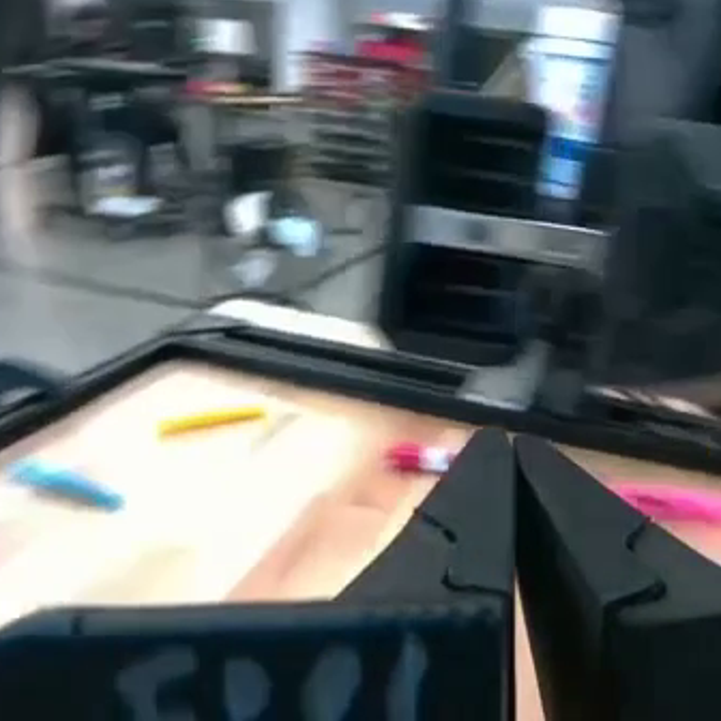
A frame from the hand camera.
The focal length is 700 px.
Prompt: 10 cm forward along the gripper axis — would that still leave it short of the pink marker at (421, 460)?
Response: yep

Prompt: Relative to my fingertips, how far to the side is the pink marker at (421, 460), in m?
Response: 0.035 m to the left

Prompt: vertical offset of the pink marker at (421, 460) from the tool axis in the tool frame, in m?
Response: 0.193 m down

